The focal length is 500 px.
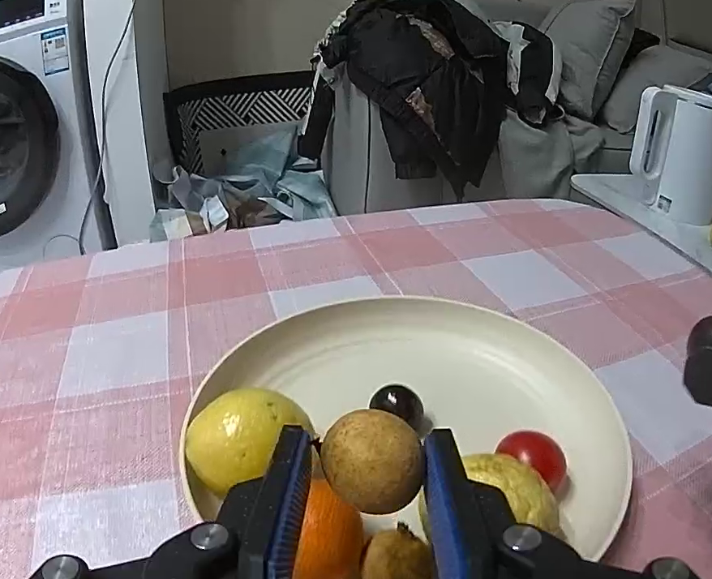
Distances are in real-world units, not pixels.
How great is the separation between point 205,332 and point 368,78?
1208 millimetres

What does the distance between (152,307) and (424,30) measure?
1.285 meters

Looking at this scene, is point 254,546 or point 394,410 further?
point 394,410

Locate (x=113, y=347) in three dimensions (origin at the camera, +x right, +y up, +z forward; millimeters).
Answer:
(-194, -44, 364)

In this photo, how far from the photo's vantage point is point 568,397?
28.6 centimetres

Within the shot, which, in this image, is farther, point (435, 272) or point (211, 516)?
point (435, 272)

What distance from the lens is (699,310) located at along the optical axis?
40.5 cm

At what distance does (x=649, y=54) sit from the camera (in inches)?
62.14

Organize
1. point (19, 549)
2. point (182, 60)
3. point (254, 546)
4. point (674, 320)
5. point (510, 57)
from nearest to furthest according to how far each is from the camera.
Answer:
point (254, 546)
point (19, 549)
point (674, 320)
point (510, 57)
point (182, 60)

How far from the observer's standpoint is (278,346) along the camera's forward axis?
1.082 feet

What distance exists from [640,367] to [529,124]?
1299mm

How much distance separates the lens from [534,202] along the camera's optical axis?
64.1 centimetres

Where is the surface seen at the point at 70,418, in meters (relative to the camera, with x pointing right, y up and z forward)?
(-0.197, -0.086, 0.295)

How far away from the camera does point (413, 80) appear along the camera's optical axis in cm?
135.5

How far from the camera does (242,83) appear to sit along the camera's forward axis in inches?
73.21

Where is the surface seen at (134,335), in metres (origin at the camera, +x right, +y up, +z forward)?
(-0.181, -0.036, 0.377)

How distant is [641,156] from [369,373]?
0.883 metres

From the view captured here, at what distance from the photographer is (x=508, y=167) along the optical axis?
1.511 m

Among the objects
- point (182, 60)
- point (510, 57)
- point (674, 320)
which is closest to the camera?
point (674, 320)

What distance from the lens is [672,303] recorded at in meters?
0.417

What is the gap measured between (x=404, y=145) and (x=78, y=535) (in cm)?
140.7

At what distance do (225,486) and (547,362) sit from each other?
0.705ft

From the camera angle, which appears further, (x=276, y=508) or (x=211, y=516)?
(x=211, y=516)
